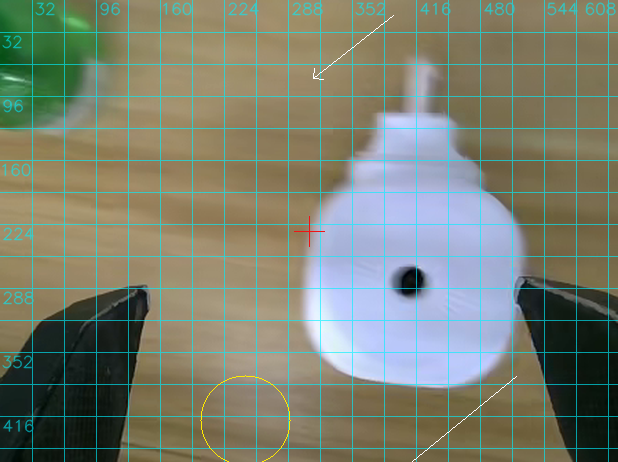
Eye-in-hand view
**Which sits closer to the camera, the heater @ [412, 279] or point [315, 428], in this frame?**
The heater @ [412, 279]

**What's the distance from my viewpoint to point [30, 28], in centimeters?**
Around 14.2 centimeters

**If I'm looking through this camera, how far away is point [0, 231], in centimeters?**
Around 17.7 centimeters

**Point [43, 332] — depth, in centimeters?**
Around 7.2 centimeters

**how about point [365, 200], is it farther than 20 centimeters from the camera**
No

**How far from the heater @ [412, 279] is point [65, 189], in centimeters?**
Around 11.7 centimeters

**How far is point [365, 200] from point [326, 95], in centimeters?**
Around 4.8 centimeters

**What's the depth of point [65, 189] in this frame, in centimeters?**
Around 17.4 centimeters

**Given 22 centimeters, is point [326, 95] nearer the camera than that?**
Yes

